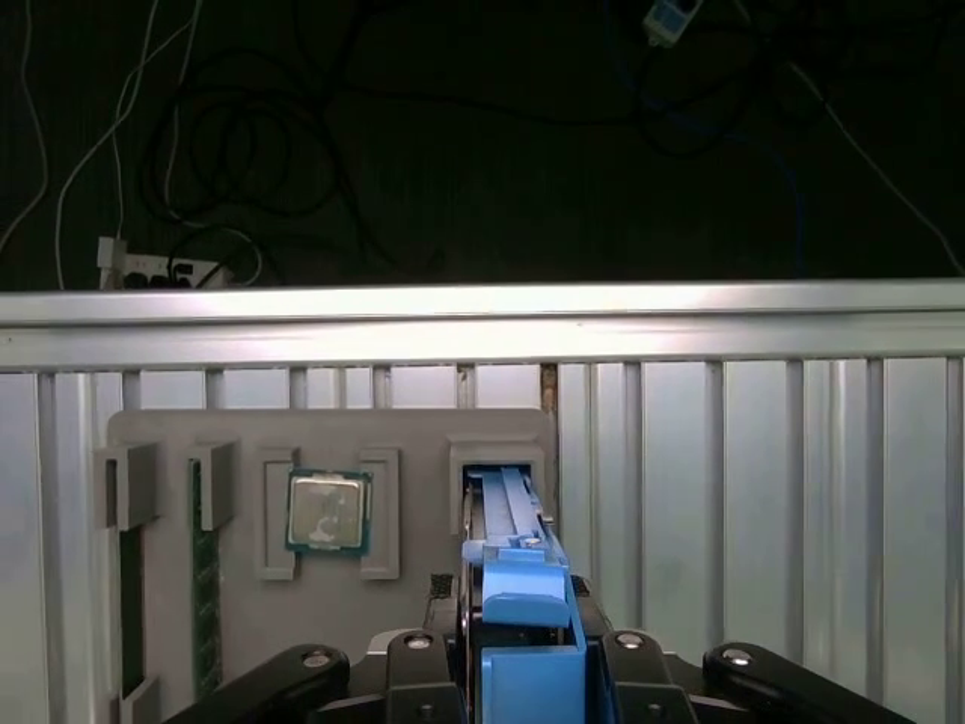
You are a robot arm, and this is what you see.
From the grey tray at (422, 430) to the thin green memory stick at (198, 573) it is 114 millimetres.
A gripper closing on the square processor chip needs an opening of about 37 millimetres.
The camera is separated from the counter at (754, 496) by 288 millimetres.
